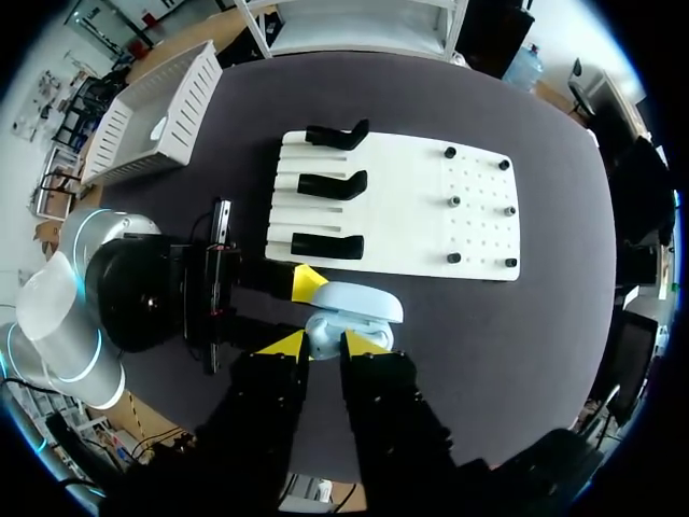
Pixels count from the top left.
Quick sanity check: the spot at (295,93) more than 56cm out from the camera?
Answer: No
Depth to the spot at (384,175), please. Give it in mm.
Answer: Around 231mm
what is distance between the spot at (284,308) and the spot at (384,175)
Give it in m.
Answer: Around 0.182m
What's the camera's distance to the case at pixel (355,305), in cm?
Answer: Around 10.8cm
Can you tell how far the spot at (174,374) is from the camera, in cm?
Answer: Around 25.2cm
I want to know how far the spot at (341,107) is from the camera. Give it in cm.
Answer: Around 25.4cm
